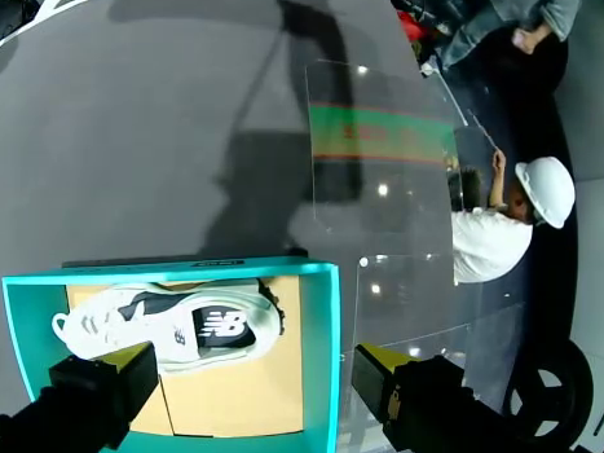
real distance pixel (142,205) to the white shoe seen at (175,322) (cm) = 18
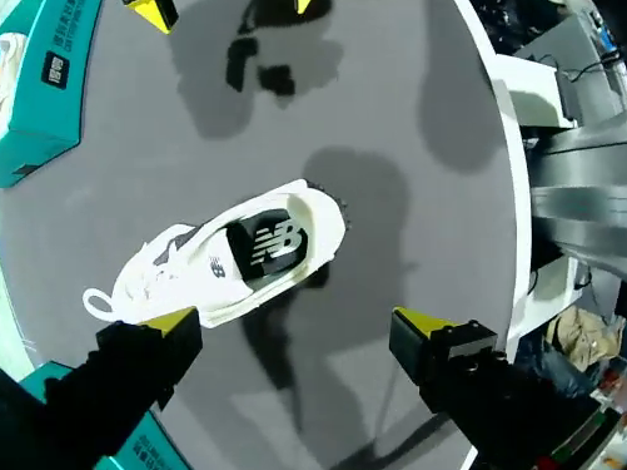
real distance the shoe seen at (230,256) to the black insole seen at (274,245) (cm) = 6
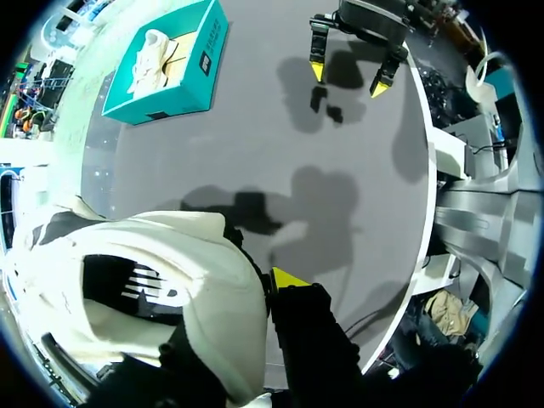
real distance pixel (394,288) to pixel (313,93) (cm) = 58
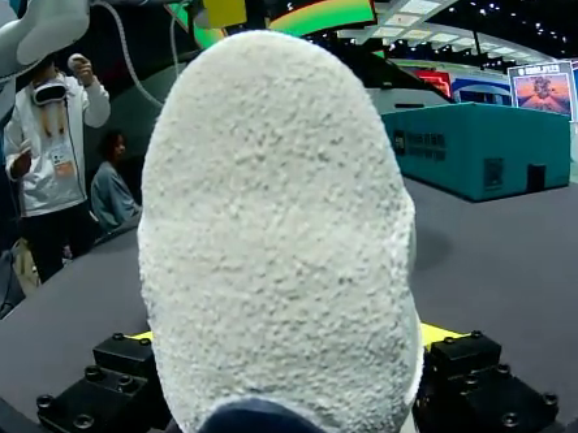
real distance the shoe seen at (279,238) to pixel (518,183) (cm) = 45
